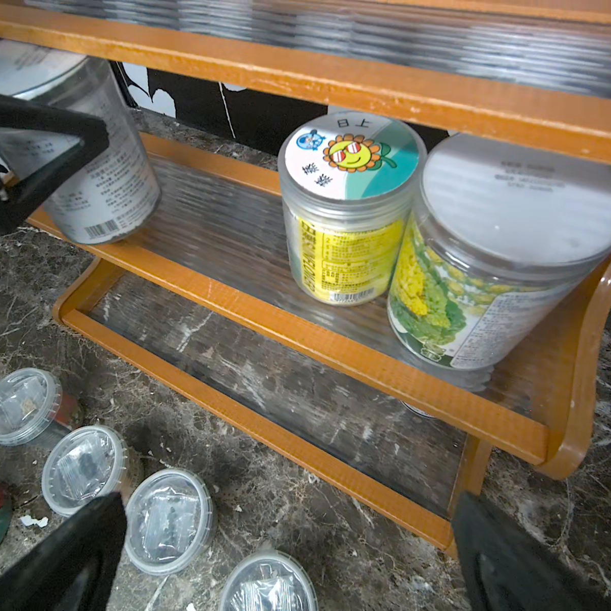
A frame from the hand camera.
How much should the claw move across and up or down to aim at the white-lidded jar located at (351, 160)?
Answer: Right 1.4 inches; up 2.9 inches.
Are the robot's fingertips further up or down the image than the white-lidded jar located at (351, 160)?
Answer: Down.
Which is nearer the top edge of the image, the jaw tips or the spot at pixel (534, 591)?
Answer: The jaw tips.
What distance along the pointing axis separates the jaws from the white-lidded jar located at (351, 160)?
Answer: Roughly 5.7 inches.
